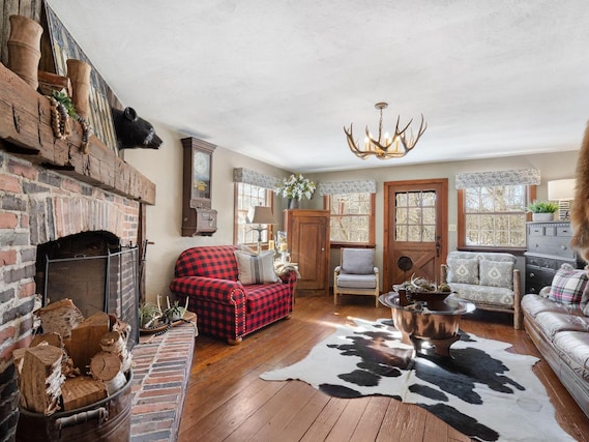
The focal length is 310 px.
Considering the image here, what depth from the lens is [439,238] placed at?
5019 millimetres

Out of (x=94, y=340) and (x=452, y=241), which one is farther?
(x=452, y=241)

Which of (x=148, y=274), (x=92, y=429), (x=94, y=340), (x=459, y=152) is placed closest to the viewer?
(x=92, y=429)

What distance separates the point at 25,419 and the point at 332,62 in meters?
2.27

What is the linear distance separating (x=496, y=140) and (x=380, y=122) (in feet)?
5.94

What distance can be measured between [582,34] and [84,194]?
2.84 metres

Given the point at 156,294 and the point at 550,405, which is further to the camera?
the point at 156,294

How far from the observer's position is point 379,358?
8.92 feet

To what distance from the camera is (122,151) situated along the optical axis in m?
2.70

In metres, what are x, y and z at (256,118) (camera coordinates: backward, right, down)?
(-3.23, -0.39, -1.07)

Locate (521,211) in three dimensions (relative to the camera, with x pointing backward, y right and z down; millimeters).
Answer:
(-4497, 3452, -142)

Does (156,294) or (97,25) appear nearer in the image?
(97,25)

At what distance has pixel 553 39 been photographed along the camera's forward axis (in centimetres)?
175

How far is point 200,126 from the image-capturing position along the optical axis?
3.54 metres

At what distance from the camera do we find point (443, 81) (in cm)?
230

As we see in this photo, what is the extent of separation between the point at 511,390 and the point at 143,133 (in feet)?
11.0

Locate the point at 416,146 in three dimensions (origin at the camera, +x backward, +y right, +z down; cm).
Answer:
(-407, 166, -101)

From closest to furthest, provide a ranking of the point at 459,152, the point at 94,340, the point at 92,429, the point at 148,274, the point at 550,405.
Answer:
1. the point at 92,429
2. the point at 94,340
3. the point at 550,405
4. the point at 148,274
5. the point at 459,152

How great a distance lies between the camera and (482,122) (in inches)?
125

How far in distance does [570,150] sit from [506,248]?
1.60 meters

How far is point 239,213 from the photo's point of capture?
4.82 meters

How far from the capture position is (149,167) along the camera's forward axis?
3.42 meters

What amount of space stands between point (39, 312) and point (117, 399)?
0.54m
